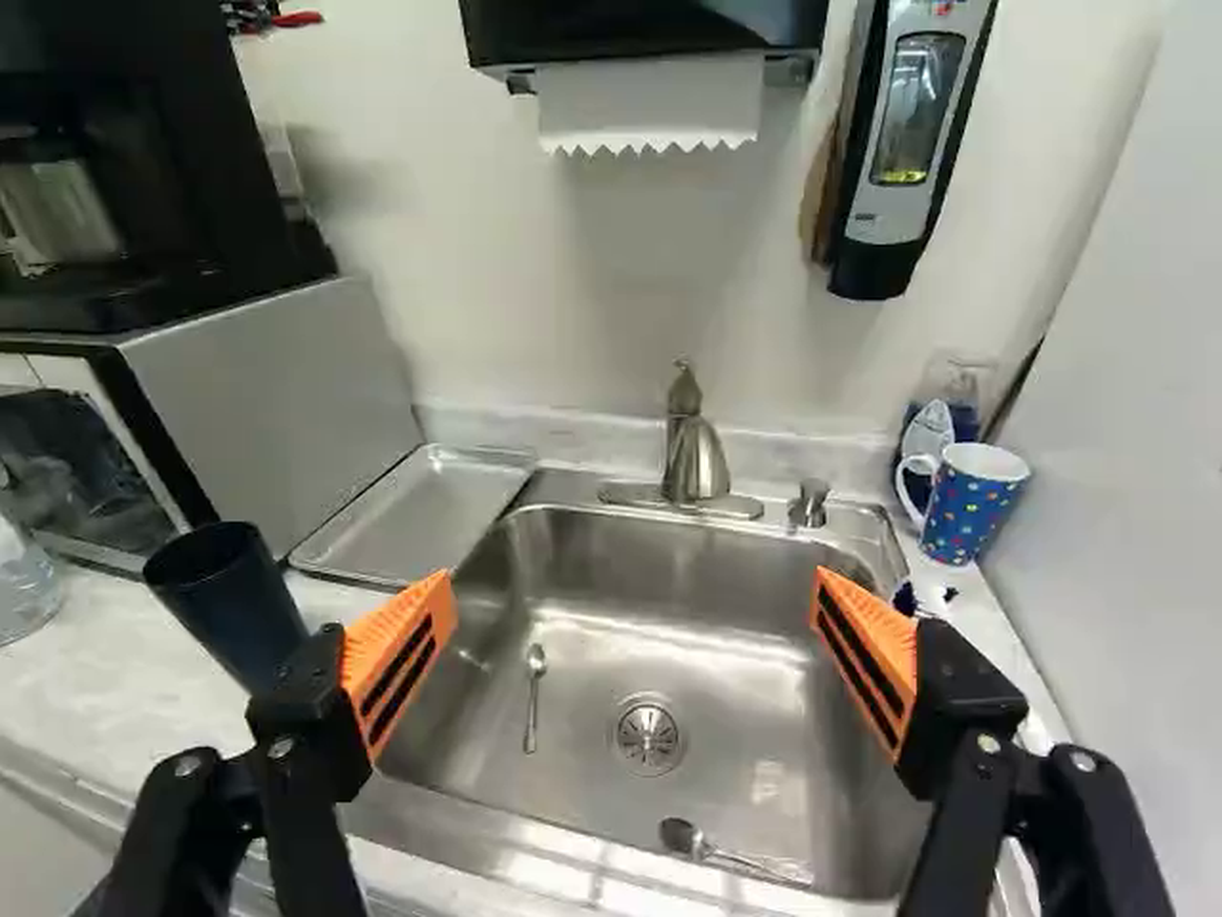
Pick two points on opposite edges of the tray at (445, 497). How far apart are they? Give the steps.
Real size ≈ 32.8 cm
Opposite edges: (345, 580), (505, 449)
Size in the image = √((505 - 345)² + (580 - 449)²) = 207 px
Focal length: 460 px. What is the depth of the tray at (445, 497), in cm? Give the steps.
Depth = focal length × real size / size in the image = 460 × 32.8 / 207 = 72.9 cm
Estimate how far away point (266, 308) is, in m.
0.525
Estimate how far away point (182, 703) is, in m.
0.451
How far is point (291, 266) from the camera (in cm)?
58.1
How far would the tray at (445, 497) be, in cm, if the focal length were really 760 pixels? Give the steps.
Depth = focal length × real size / size in the image = 760 × 32.8 / 207 = 120.4 cm
